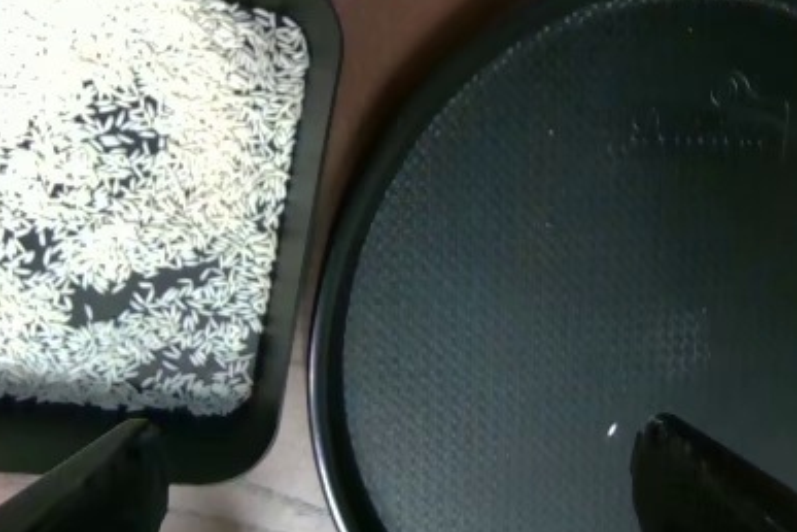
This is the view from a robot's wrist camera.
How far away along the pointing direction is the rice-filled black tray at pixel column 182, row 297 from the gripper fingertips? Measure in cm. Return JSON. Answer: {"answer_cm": 15.5}
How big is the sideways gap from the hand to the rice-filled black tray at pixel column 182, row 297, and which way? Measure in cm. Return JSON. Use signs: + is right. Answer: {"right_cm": -8.9}
